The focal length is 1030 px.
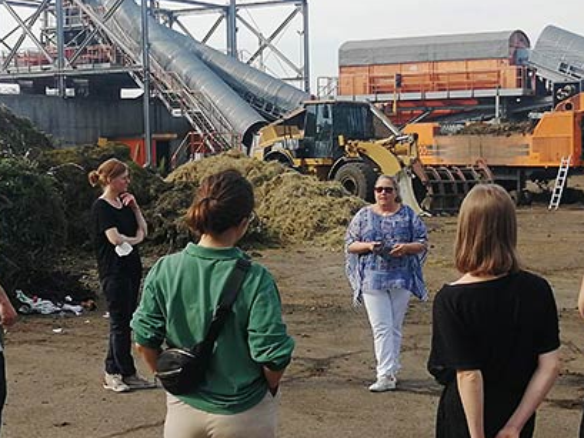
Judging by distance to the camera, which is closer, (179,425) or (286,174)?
(179,425)

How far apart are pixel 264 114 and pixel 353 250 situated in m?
28.9

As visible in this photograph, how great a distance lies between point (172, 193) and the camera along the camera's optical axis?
1746 cm

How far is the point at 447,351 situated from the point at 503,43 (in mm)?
41016

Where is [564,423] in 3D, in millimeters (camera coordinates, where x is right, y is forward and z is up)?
(1850, 7221, -1395)

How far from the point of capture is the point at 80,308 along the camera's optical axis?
466 inches

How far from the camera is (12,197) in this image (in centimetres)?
1163

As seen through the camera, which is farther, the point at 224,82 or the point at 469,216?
the point at 224,82

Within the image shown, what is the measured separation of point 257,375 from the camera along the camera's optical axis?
3632mm

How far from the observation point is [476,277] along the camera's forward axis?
3910 millimetres

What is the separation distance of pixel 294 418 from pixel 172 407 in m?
3.64

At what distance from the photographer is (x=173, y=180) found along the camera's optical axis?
20.4 meters

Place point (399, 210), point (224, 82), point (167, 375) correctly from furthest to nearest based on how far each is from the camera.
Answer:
point (224, 82), point (399, 210), point (167, 375)

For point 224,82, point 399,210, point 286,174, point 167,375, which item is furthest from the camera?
point 224,82

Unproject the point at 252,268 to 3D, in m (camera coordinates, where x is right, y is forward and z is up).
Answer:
(-0.14, 3.67, -0.18)

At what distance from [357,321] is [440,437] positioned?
7376 millimetres

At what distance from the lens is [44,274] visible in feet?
39.6

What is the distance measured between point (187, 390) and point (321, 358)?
19.3 ft

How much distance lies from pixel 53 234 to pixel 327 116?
13.3 metres

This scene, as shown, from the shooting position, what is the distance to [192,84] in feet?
120

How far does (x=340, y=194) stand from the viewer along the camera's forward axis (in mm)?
20996

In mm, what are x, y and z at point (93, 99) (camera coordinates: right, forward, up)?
(-8008, 41439, 4857)

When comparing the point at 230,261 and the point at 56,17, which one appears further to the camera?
the point at 56,17
